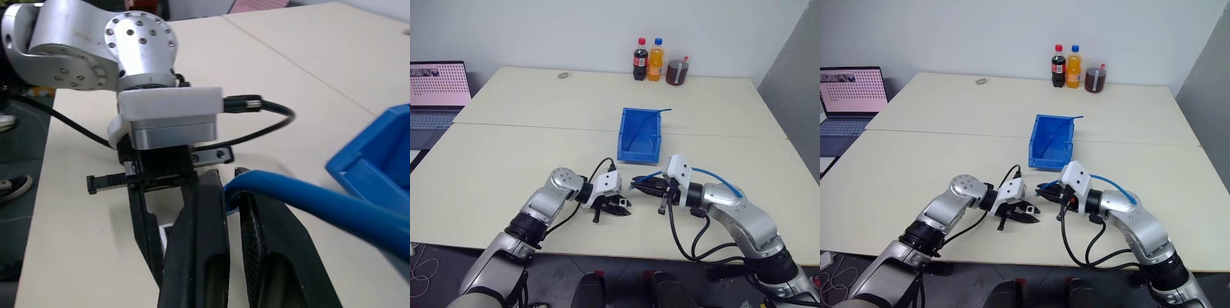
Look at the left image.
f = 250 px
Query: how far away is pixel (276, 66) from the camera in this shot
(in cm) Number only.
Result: 43.7
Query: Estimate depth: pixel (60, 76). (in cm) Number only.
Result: 20.2
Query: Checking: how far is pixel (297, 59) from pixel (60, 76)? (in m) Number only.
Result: 0.404
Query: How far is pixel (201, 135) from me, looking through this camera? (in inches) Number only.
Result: 5.3
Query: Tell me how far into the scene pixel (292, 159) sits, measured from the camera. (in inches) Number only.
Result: 10.4
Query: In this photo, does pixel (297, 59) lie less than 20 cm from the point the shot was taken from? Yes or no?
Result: no
